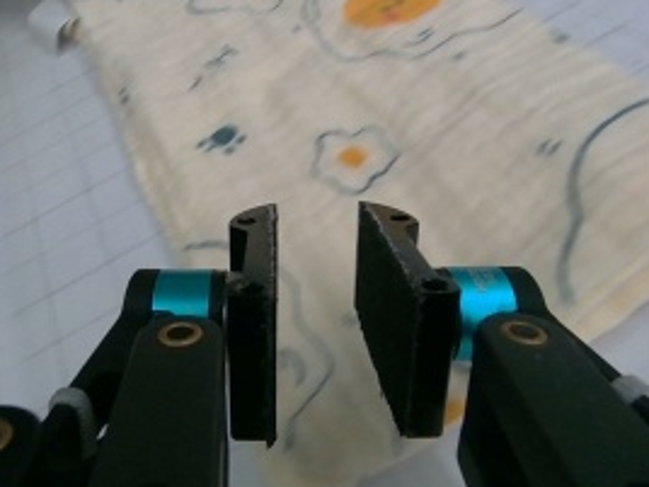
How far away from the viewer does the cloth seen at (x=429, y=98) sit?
About 7.3 inches from the camera.
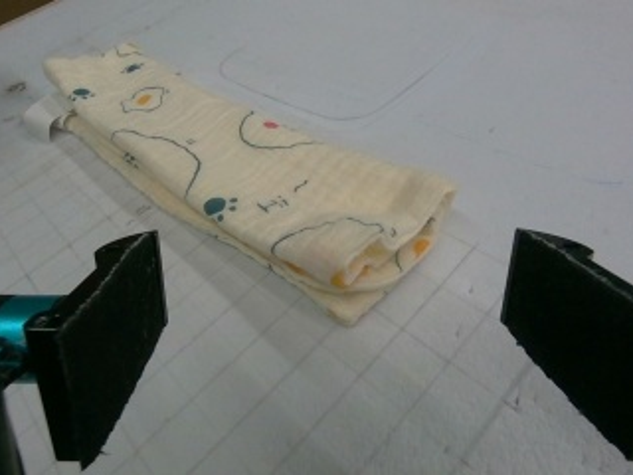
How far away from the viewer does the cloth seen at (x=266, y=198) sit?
About 7.3 inches from the camera.
